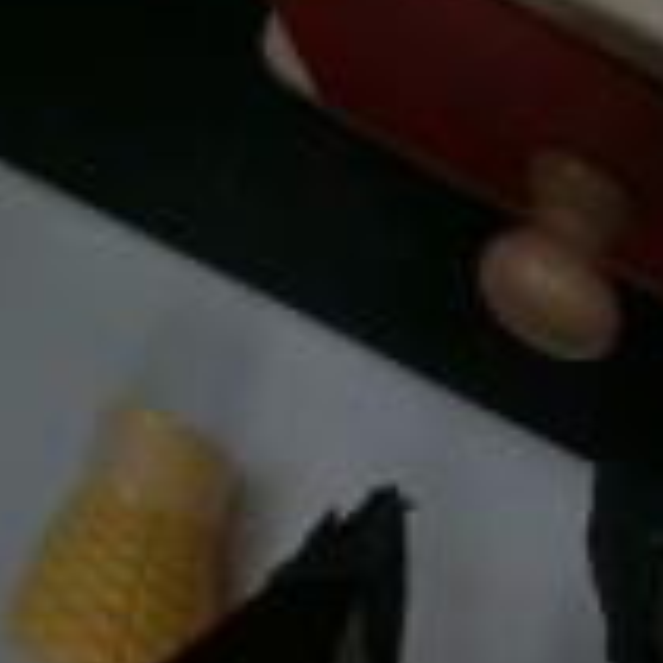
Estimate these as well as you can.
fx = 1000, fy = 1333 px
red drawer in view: YES.
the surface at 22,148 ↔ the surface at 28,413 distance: 5.0 cm.
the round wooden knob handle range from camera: 16.8 cm.
